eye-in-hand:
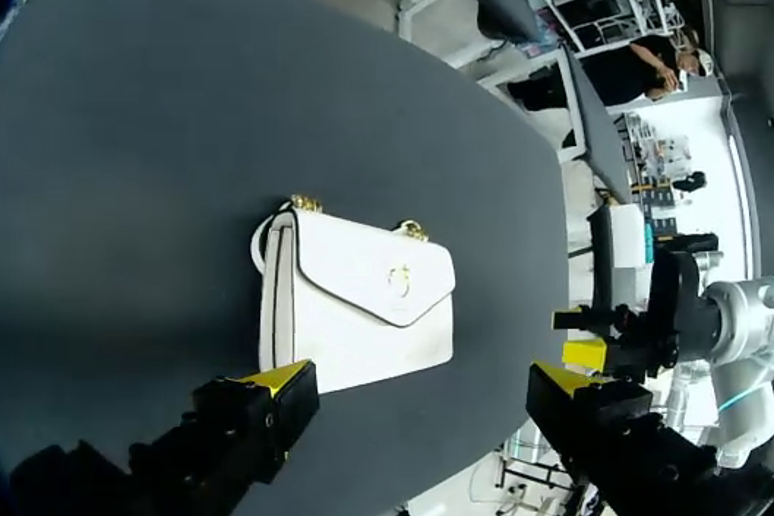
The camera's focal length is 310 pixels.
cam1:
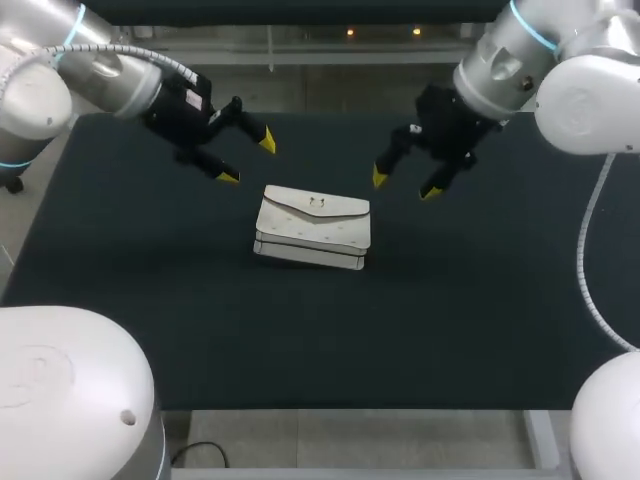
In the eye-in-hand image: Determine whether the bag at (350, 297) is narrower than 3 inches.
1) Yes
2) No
2
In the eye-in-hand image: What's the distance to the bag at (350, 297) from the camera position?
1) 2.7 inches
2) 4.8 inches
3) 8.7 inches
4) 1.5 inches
3
